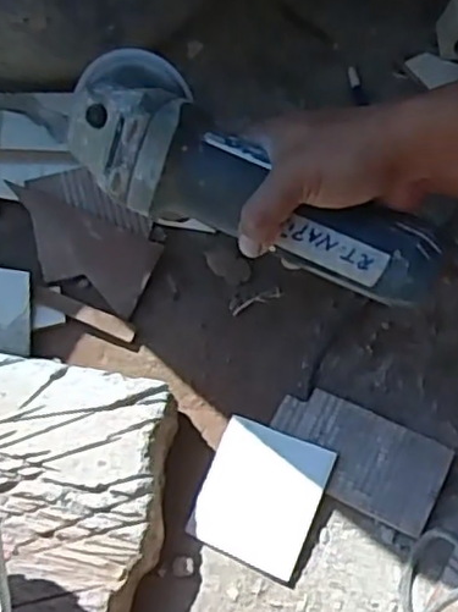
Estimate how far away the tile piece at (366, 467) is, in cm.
62.1
